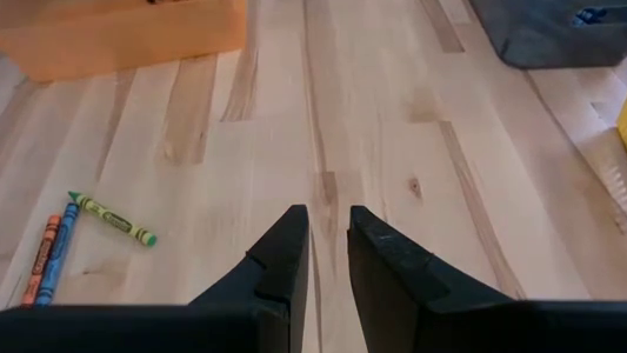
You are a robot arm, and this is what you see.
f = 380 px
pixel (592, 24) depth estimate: 33.8 centimetres
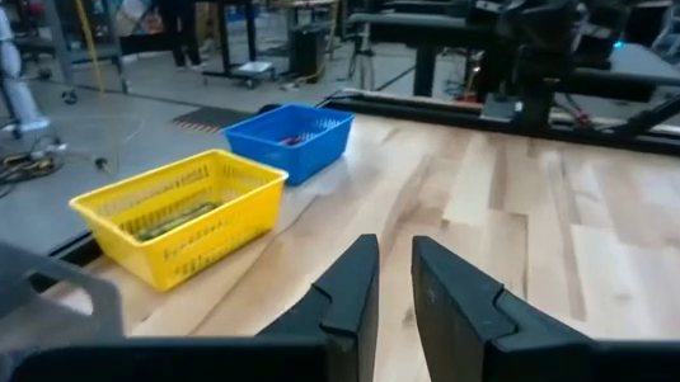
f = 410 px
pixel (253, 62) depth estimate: 480.9 centimetres
